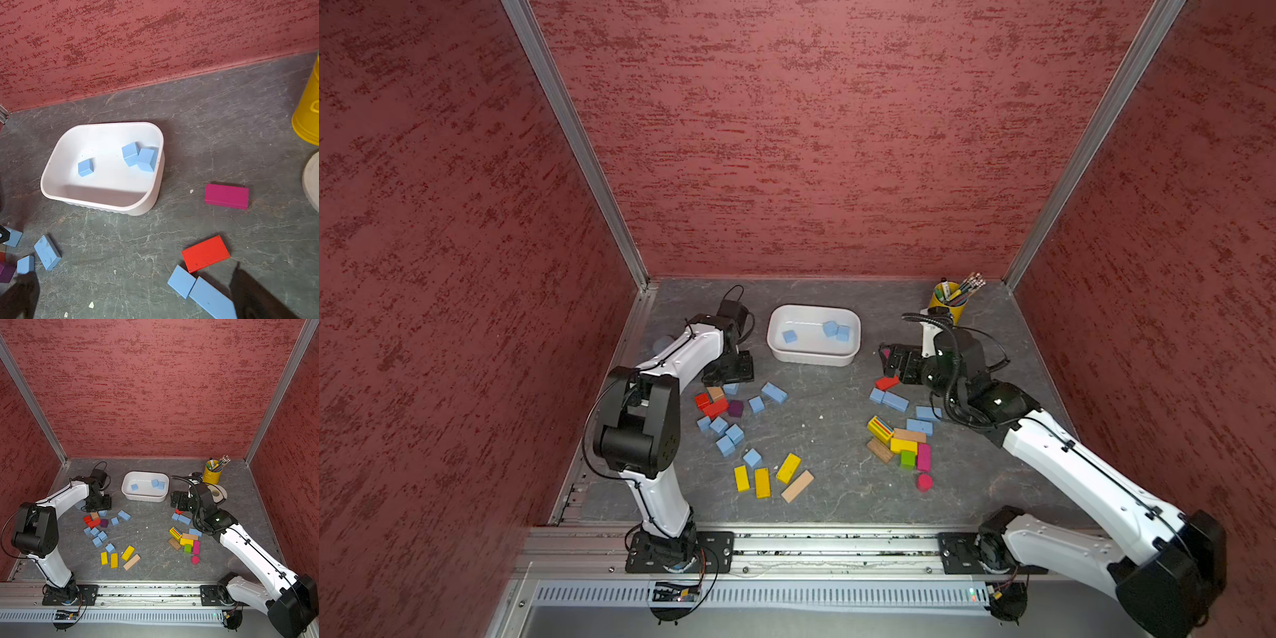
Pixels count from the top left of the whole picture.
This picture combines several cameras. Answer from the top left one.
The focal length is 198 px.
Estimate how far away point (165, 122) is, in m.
0.44
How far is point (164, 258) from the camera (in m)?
0.31
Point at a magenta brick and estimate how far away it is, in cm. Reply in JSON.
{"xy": [226, 195], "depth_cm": 30.6}
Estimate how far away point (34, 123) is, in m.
0.64
